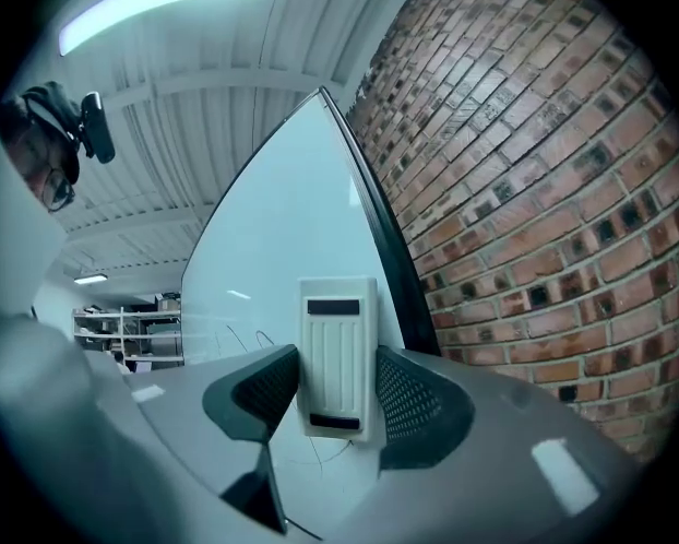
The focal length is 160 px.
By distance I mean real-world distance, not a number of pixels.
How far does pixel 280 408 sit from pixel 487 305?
482mm

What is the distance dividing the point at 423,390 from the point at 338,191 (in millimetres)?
168

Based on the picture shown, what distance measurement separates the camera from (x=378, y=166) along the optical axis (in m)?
0.659

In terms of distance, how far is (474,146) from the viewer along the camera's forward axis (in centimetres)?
29.1

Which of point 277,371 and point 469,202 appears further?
point 469,202

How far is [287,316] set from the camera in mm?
174

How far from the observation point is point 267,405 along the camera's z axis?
0.210ft

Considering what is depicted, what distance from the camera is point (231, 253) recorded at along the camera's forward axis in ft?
0.950

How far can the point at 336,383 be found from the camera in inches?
3.51

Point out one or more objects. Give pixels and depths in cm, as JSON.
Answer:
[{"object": "eraser", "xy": [338, 357], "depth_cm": 9.2}]

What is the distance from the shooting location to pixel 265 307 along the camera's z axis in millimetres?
200

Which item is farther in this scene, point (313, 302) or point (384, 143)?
point (384, 143)

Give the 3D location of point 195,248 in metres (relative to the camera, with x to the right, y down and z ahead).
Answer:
(-0.612, -0.096, 0.573)

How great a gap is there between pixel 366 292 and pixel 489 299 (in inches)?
16.91

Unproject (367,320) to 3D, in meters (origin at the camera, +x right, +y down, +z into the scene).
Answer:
(0.016, 0.029, 0.095)

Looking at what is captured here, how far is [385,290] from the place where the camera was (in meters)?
0.117

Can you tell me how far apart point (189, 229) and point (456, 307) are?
292.7cm

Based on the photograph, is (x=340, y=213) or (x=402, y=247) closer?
(x=402, y=247)
